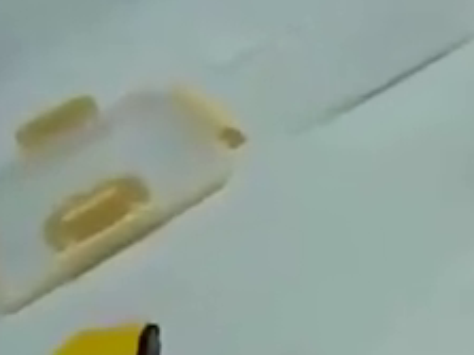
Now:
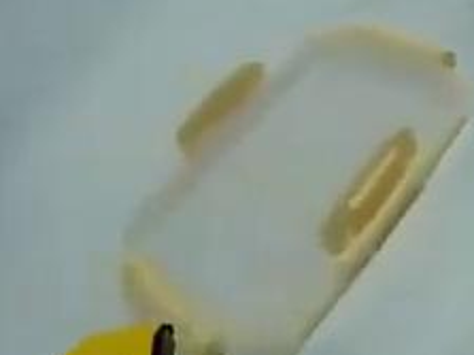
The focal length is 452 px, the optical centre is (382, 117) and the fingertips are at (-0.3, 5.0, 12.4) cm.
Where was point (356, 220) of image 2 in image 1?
[74, 230]
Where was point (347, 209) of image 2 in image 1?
[61, 220]
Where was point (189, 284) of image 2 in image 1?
out of view
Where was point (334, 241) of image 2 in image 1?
[55, 241]
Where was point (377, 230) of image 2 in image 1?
[97, 246]
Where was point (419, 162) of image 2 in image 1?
[156, 207]
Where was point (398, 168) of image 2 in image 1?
[119, 205]
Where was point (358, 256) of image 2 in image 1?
[81, 259]
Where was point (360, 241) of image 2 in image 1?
[80, 248]
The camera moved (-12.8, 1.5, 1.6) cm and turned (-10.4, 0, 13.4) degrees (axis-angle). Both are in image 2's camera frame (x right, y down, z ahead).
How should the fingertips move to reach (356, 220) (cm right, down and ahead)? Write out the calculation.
Match in image 1: (74, 230)
Lens distortion: too large to triangulate
Depth by eye ≈ 17.2 cm
Right of the camera = (x - centre x) * depth / focal length = (356 - 382) * 17.2 / 452 = -1.0 cm
Down from the camera = (y - centre y) * depth / focal length = (220 - 117) * 17.2 / 452 = 3.9 cm
Offset = (right, down, depth) - fingertips = (-1.0, 3.9, 17.2) - (-0.3, 5.0, 12.4) = (-0.7, -1.1, 4.8) cm
Between the fingers? no
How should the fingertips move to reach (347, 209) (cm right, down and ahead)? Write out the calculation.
Match in image 1: (61, 220)
Lens distortion: too large to triangulate
Depth by eye ≈ 16.8 cm
Right of the camera = (x - centre x) * depth / focal length = (347 - 382) * 16.8 / 452 = -1.3 cm
Down from the camera = (y - centre y) * depth / focal length = (209 - 117) * 16.8 / 452 = 3.4 cm
Offset = (right, down, depth) - fingertips = (-1.3, 3.4, 16.8) - (-0.3, 5.0, 12.4) = (-1.0, -1.6, 4.4) cm
Between the fingers? no
